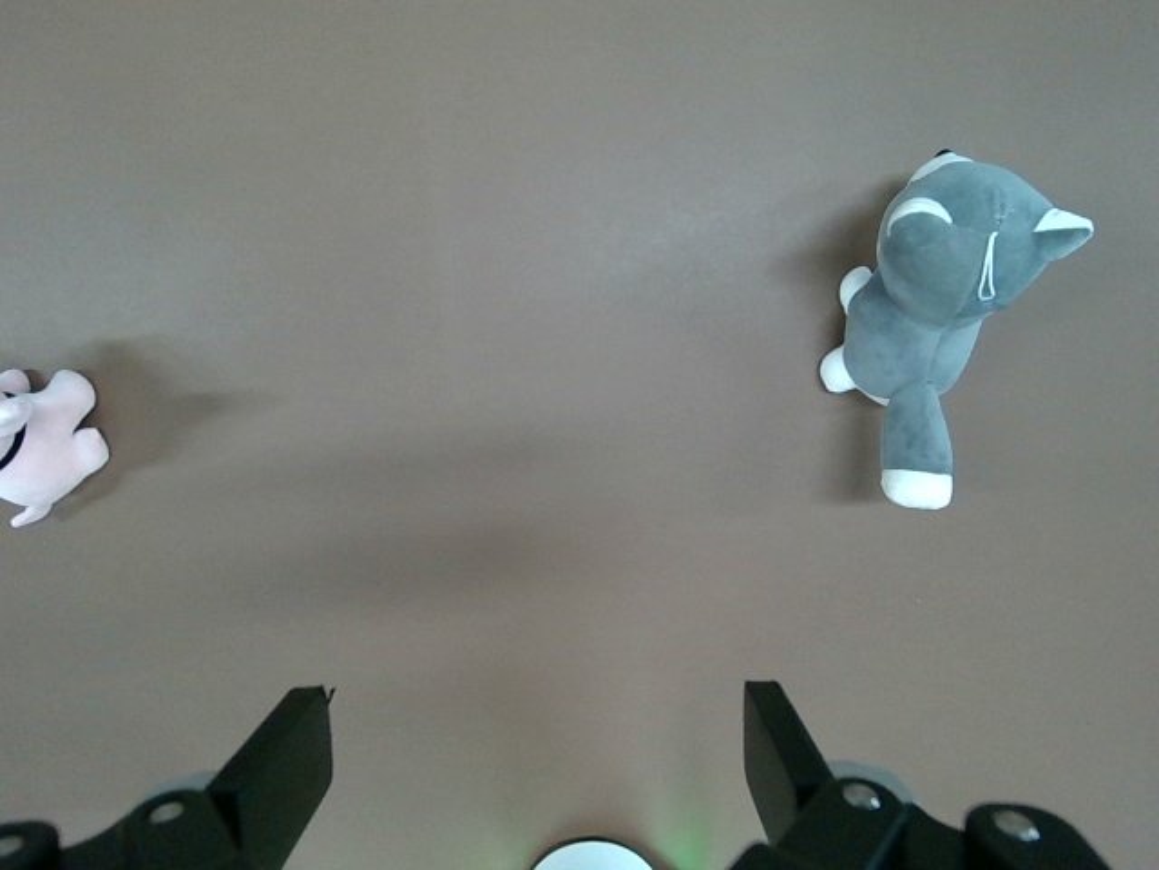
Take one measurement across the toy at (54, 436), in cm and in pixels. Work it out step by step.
Actual size ≈ 11.2 cm
Edges: (54, 376), (54, 502)
Size in pixels = 502 - 376 = 126 px
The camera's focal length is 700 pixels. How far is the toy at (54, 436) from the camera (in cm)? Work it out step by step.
Distance from the camera = focal length · actual size / size in pixels = 700 · 11.2 / 126 = 62.2 cm
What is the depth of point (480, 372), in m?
0.634
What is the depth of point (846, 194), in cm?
60.5
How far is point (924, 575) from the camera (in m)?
0.665
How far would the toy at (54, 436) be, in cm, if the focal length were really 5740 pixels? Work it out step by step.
Distance from the camera = focal length · actual size / size in pixels = 5740 · 11.2 / 126 = 510.2 cm
